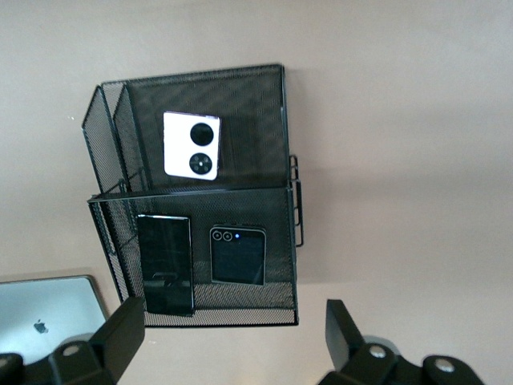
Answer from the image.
In a right-to-left scan of the image, is the shut silver laptop met before or after the midpoint?
after

If I drag the shut silver laptop straight away from the lavender-white phone near (x=191, y=146), which way does it move in the image, right or left?
left

Would the slim black bar phone near (x=165, y=264) need a longer hook than the shut silver laptop to pull it in to the camera?
no

